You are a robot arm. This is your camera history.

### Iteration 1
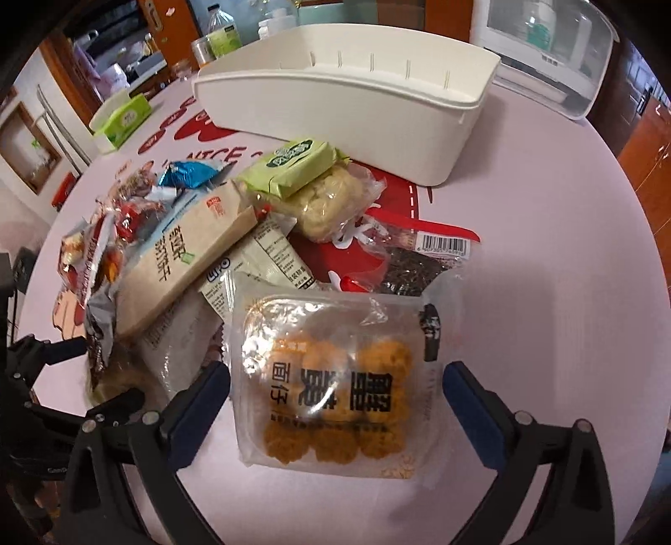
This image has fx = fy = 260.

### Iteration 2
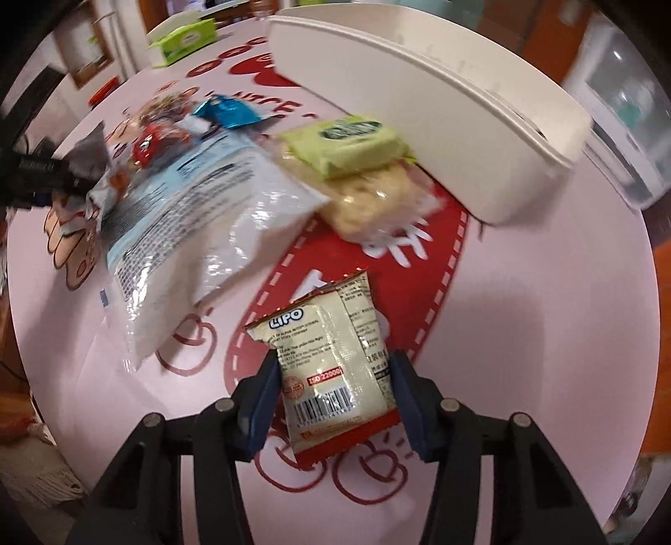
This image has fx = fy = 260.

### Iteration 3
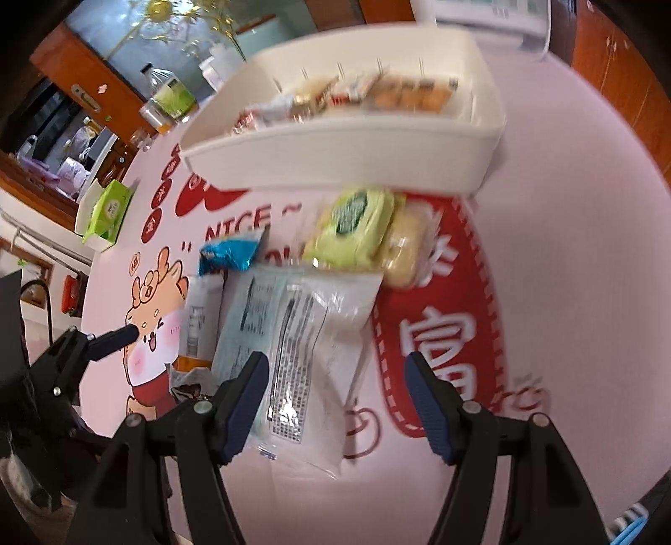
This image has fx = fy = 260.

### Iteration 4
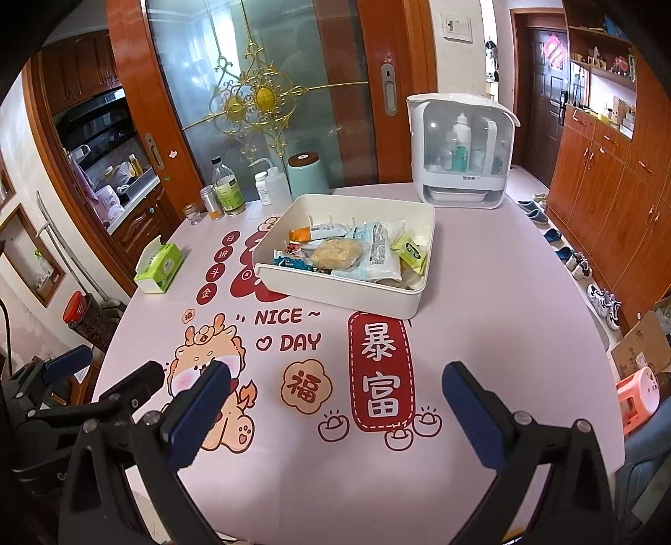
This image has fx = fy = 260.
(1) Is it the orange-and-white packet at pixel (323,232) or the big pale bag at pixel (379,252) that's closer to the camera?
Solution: The big pale bag.
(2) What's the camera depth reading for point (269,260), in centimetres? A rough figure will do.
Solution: 51 cm, roughly.
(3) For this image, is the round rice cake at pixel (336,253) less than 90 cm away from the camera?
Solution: yes
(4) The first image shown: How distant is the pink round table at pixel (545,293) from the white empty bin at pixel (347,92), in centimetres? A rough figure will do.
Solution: About 20 cm apart.
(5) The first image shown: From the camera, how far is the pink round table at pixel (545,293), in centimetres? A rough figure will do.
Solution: Roughly 15 cm from the viewpoint.
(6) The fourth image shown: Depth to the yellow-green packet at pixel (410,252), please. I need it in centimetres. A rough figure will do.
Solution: Roughly 43 cm.
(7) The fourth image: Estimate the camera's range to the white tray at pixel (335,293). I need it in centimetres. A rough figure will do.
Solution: Estimated at 42 cm.
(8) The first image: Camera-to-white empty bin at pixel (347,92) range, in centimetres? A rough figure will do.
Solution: Somewhere near 14 cm.
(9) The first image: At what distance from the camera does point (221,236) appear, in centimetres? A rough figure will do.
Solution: It's about 12 cm away.
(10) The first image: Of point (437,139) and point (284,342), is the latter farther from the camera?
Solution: no
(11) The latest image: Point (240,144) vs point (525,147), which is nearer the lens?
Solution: Pretty sure it's point (240,144).
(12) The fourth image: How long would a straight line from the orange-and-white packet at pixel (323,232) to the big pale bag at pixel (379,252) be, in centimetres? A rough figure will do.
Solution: That's roughly 14 cm.
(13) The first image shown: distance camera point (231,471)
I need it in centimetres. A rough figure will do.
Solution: Estimated at 12 cm.
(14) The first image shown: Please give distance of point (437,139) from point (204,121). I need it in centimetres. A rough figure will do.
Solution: That's roughly 34 cm.
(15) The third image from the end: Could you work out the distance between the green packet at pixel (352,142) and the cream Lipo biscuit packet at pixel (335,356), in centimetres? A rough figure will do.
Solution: 11 cm or so.
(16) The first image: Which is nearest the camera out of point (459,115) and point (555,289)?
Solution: Point (459,115) is the nearer one.
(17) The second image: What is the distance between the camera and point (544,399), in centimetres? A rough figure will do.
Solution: Somewhere near 12 cm.
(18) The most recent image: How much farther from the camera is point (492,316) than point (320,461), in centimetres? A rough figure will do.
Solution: 10 cm.
